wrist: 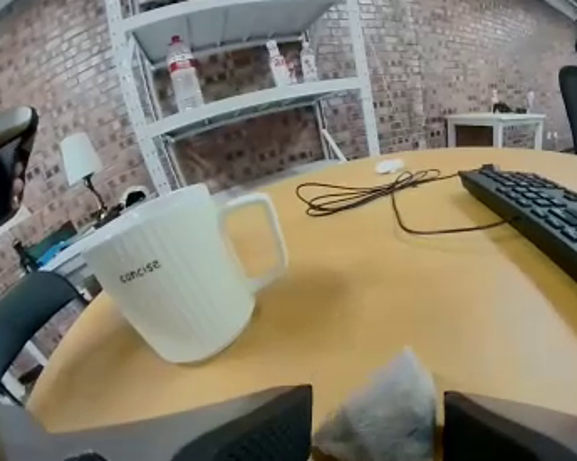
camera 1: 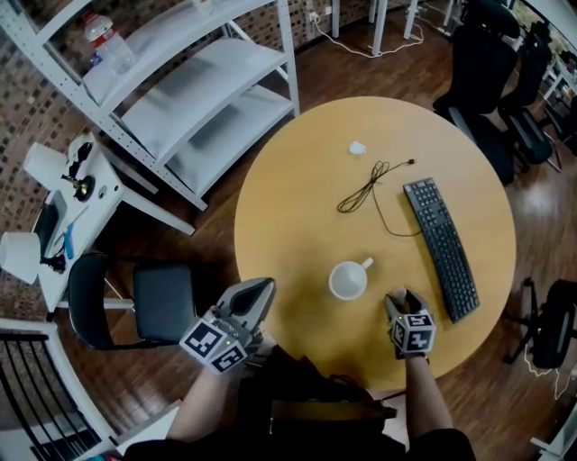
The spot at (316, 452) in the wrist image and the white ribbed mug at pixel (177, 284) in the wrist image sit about 11.5 centimetres from each other.
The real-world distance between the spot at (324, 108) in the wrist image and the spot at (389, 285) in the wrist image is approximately 170.2 centimetres.
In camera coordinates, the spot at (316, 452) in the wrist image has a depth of 9.6 centimetres.
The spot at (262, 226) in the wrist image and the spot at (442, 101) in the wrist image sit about 216.0 centimetres from each other.
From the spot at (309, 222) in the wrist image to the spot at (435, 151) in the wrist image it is 44.4 centimetres.
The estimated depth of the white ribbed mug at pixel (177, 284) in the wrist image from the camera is 14.8 centimetres.
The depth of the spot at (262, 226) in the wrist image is 37.9 centimetres.
